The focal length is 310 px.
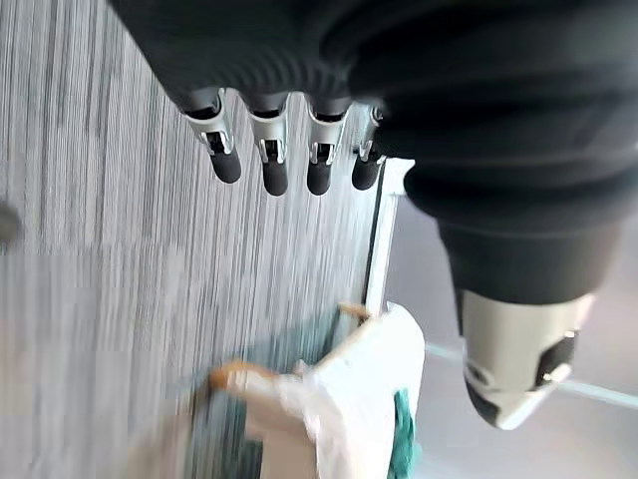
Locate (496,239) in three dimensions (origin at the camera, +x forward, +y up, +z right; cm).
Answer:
(7.1, 0.4, 3.9)

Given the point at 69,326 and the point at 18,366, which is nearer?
the point at 18,366

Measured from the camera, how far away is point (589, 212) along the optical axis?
6.1 cm

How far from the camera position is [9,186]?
447 mm

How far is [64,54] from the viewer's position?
0.48 m

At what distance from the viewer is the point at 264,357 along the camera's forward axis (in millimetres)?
1119

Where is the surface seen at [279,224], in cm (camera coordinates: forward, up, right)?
(108.6, 11.7, -16.2)

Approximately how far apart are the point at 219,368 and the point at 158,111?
26.90 inches

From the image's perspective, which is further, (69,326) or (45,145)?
(69,326)

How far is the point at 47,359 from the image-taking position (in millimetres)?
524

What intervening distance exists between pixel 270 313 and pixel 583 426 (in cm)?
185.6

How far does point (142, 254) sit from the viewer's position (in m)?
0.65

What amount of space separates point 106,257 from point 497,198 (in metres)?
0.69

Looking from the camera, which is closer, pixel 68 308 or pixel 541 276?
pixel 541 276

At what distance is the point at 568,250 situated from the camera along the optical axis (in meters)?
0.07

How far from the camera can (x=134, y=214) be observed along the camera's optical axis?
0.62m

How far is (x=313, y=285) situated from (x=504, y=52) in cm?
135.9
